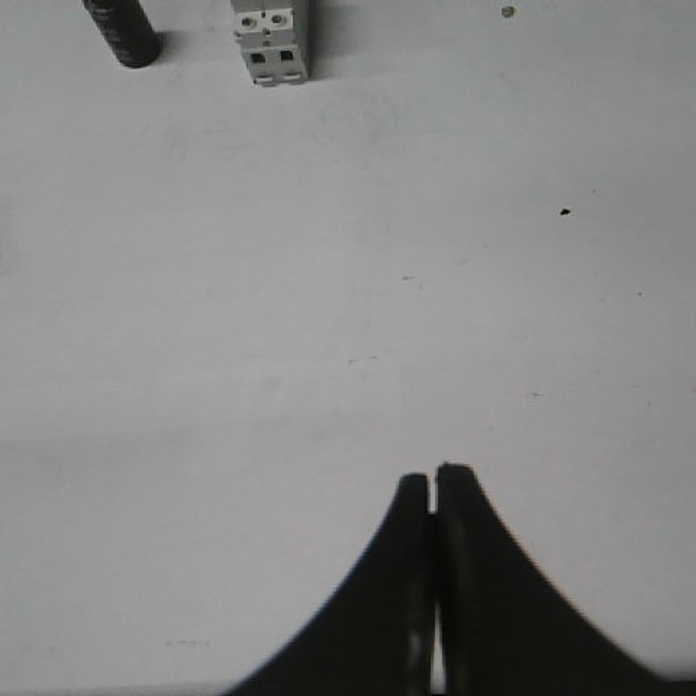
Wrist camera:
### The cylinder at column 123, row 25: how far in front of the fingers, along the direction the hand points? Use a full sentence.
To be level with the cylinder at column 123, row 25, the gripper must still advance 37.8 centimetres.

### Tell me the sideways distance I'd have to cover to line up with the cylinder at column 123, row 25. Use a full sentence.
Seen from the wrist camera, the cylinder at column 123, row 25 is offset from the fingertips by 19.3 centimetres left.

